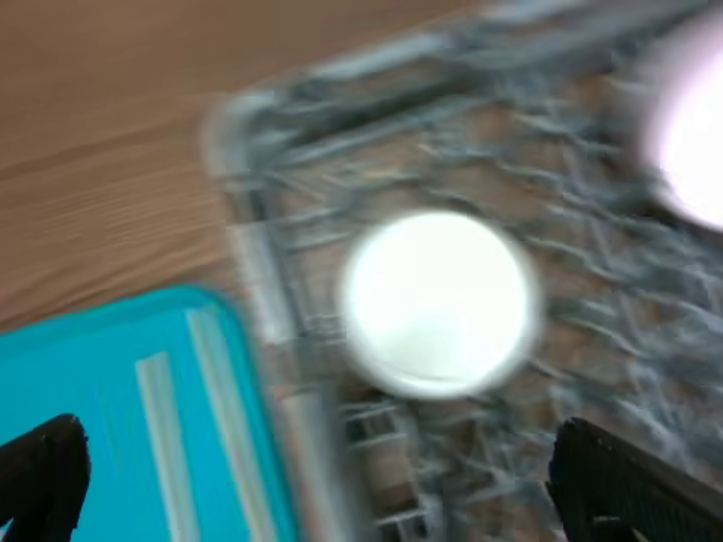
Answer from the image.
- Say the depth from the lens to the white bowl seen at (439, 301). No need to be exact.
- 0.26 metres
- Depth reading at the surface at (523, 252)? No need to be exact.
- 0.35 metres
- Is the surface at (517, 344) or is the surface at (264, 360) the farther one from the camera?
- the surface at (264, 360)
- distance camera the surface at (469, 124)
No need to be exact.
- 0.35 metres
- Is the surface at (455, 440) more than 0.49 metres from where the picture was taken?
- no
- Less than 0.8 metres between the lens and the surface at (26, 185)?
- yes
